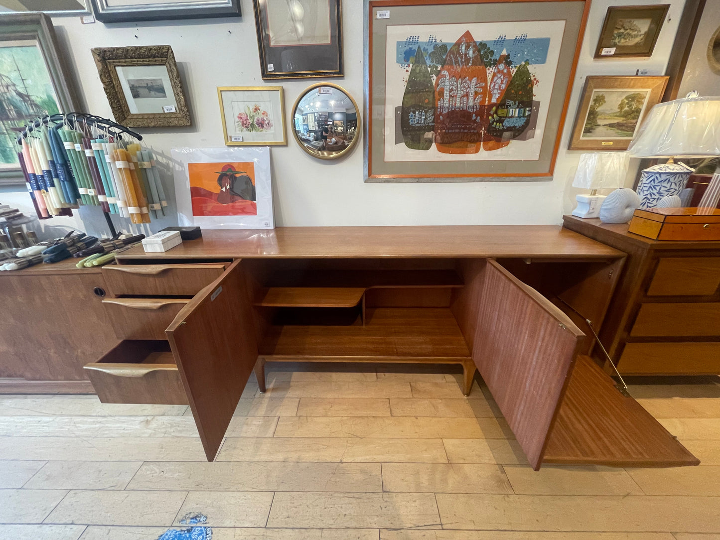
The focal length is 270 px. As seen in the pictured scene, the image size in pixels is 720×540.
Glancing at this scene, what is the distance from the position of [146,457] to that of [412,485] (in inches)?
39.8

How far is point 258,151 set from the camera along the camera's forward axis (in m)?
1.38

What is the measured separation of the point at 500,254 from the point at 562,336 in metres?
0.46

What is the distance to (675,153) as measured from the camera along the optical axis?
1.01m

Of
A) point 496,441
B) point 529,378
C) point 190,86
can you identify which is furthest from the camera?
point 190,86

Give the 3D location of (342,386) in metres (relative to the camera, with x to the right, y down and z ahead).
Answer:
(-0.09, 0.58, 1.32)

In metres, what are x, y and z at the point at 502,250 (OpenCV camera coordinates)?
(0.56, -0.08, 1.05)

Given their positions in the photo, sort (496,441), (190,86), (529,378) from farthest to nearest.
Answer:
(190,86) → (496,441) → (529,378)

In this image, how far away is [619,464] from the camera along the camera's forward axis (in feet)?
2.53

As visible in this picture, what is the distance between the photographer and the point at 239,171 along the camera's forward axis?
4.62 feet

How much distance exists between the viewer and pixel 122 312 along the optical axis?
101cm

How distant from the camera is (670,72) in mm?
1205

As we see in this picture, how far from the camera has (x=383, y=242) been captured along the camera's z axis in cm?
120

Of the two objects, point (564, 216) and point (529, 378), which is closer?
point (529, 378)

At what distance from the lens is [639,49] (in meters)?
1.18

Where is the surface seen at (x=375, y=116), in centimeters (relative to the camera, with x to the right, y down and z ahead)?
(8, -75, 130)

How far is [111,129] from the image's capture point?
1.32 meters

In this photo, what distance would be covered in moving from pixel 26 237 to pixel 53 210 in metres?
0.27

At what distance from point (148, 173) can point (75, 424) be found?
1.17 meters

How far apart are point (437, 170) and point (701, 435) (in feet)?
5.09

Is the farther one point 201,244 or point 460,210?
point 460,210

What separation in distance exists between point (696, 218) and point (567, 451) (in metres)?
0.90

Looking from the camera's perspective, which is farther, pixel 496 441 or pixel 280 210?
pixel 280 210
